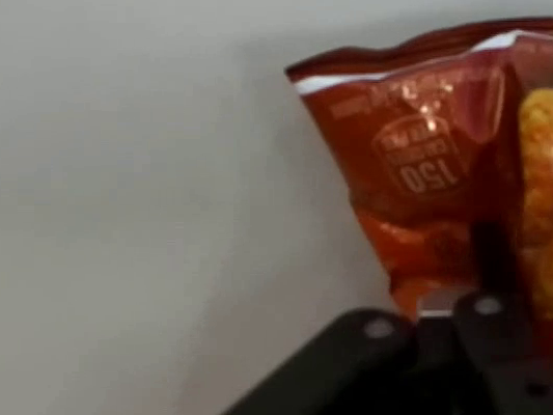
How far away from the viewer does the spot at (264, 241) sit, in centimeters?
Answer:
approximately 19.9 cm
Between the orange packet seen at (416, 145) and the spot at (191, 248), what's the distance, in centimeters? If it isn't there, say "absent".
Answer:
approximately 8.1 cm
